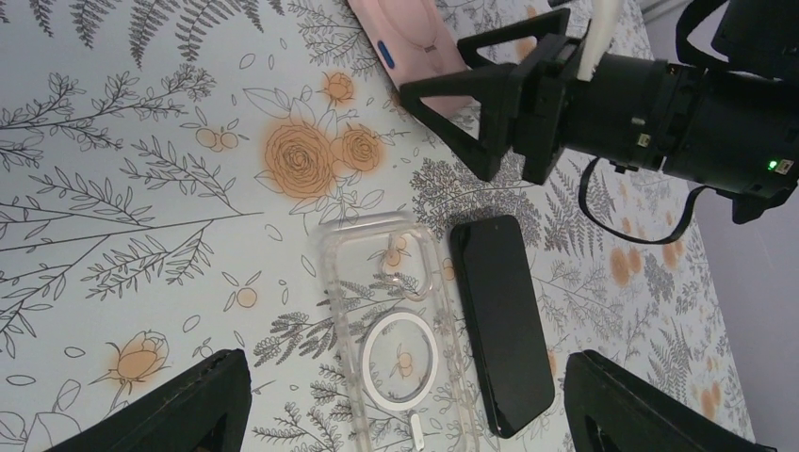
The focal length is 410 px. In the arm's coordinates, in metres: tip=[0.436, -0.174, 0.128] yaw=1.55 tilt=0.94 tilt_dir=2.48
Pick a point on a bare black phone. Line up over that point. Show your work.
Bare black phone: pixel (499, 321)
Spot straight below the gripper: (246, 356)
Error right in the picture ≈ 0.169 m
Error up in the picture ≈ 0.017 m
Picture right, in the arm's axes = (cos(yaw), sin(yaw)) = (cos(1.55), sin(1.55)) = (0.021, 1.000)
Picture up, in the arm's axes = (-sin(yaw), cos(yaw)) = (-1.000, 0.021)
Move = error right · picture right + error up · picture up = 0.169 · (0.021, 1.000) + 0.017 · (-1.000, 0.021) = (-0.013, 0.169) m
Target = tip + move = (0.436, -0.174) + (-0.013, 0.169) = (0.423, -0.005) m
Length of the move = √((-0.013)² + 0.169²) = 0.169 m
Lined up before moving (within 0.02 m)? 0.169 ≥ 0.02, so no
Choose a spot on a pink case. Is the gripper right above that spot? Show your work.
Pink case: pixel (410, 39)
Spot straight below the gripper: (246, 356)
Error right in the picture ≈ 0.084 m
Error up in the picture ≈ 0.200 m
Picture right, in the arm's axes = (cos(yaw), sin(yaw)) = (cos(1.55), sin(1.55)) = (0.021, 1.000)
Picture up, in the arm's axes = (-sin(yaw), cos(yaw)) = (-1.000, 0.021)
Move = error right · picture right + error up · picture up = 0.084 · (0.021, 1.000) + 0.200 · (-1.000, 0.021) = (-0.198, 0.088) m
Target = tip + move = (0.436, -0.174) + (-0.198, 0.088) = (0.238, -0.086) m
Length of the move = √((-0.198)² + 0.088²) = 0.217 m
Lined up (within 0.02 m)? 0.217 ≥ 0.02, so no
